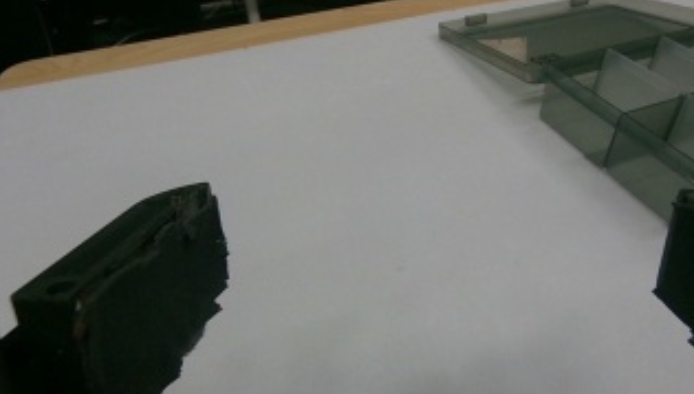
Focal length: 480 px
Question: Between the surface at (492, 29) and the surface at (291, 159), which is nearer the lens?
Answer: The surface at (291, 159).

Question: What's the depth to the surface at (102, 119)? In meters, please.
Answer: Approx. 0.343 m.

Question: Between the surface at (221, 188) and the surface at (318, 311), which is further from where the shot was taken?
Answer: The surface at (221, 188).

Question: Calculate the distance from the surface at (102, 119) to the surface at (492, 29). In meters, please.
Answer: Approx. 0.315 m.

